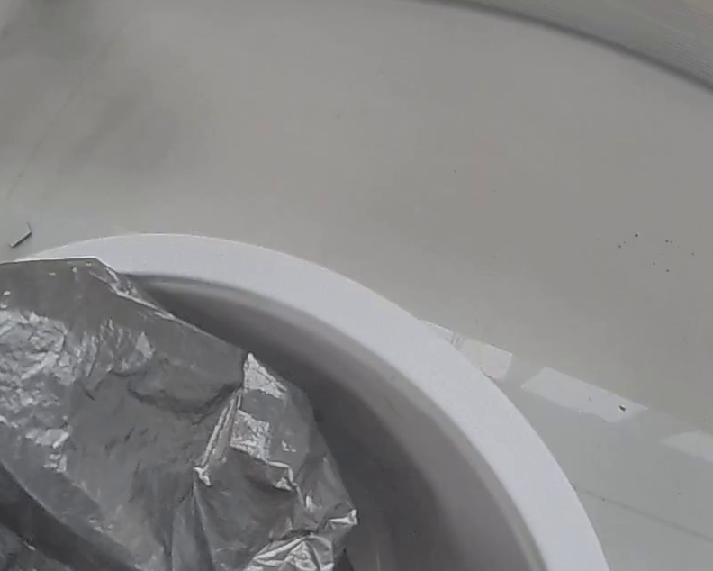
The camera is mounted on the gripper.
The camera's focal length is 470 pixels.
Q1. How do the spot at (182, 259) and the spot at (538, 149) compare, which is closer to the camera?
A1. The spot at (182, 259).

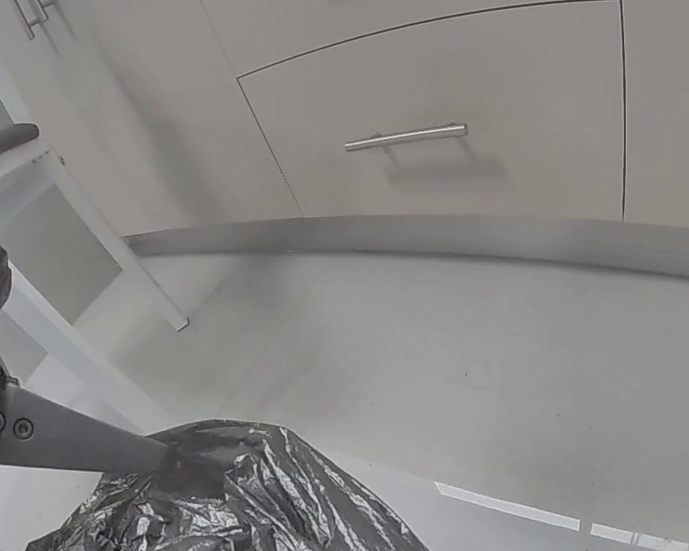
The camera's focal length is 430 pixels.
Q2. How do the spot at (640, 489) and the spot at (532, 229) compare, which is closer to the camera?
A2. The spot at (640, 489).

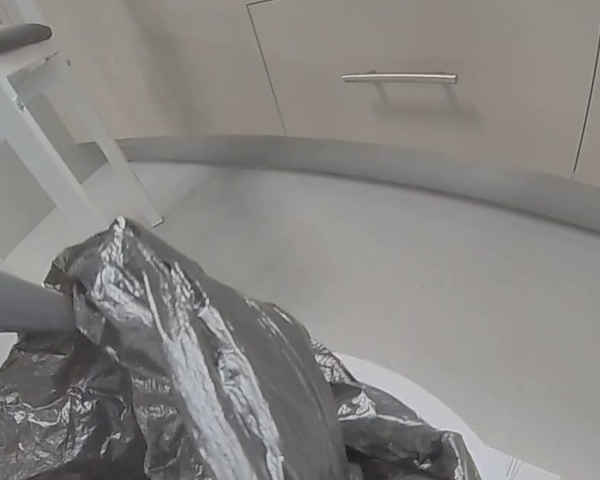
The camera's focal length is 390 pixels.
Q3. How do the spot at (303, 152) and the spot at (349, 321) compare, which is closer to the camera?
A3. The spot at (349, 321).

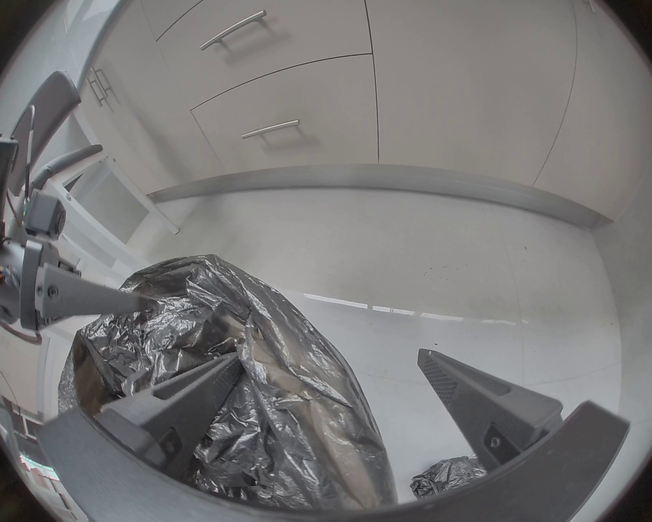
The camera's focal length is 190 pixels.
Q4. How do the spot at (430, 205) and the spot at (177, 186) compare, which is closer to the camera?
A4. The spot at (430, 205).

